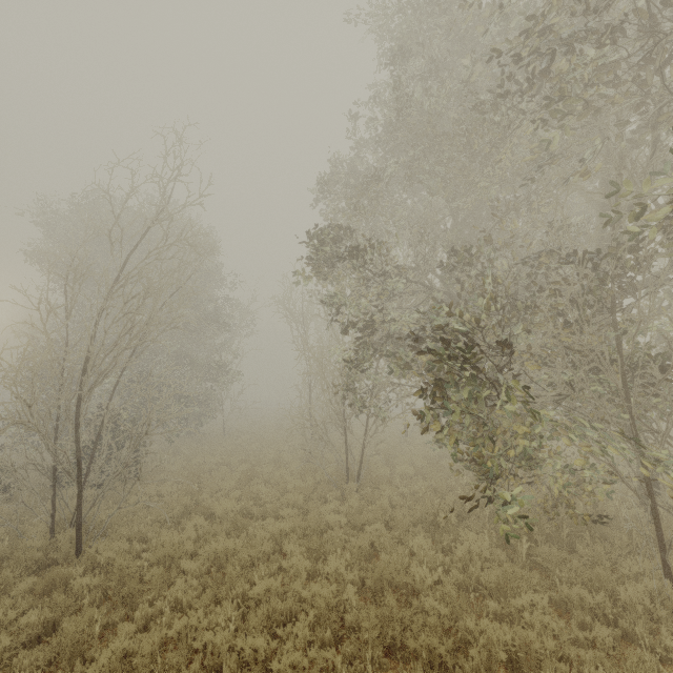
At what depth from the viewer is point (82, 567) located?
685cm

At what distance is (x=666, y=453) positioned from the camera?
16.1 feet

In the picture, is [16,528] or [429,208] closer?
[16,528]

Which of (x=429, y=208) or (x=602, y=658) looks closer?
(x=602, y=658)

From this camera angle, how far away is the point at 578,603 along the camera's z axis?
5199 mm

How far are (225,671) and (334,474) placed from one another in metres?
7.19

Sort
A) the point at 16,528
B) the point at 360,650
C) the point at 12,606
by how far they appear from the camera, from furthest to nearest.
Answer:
1. the point at 16,528
2. the point at 12,606
3. the point at 360,650

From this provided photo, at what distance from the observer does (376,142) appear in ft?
34.0

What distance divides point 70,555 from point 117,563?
90.6 inches

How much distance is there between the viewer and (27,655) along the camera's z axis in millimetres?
5023

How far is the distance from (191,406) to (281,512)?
1387 centimetres

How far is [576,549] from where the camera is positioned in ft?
22.0

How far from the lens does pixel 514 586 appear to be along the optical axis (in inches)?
226

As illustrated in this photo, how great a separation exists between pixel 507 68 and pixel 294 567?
30.7 ft

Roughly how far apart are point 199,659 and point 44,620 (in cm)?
322

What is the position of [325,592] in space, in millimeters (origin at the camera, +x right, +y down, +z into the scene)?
(-181, 4197, 5516)

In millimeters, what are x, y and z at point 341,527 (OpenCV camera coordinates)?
(127, 5109, 9008)

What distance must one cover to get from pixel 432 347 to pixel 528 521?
302 centimetres

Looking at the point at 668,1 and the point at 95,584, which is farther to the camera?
the point at 95,584

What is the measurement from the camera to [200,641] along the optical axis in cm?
511

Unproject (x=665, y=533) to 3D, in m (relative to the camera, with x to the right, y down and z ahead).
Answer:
(6.55, 3.93, 6.70)

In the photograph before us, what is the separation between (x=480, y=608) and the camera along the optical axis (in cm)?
560

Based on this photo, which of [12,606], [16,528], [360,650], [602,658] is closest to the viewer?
[602,658]
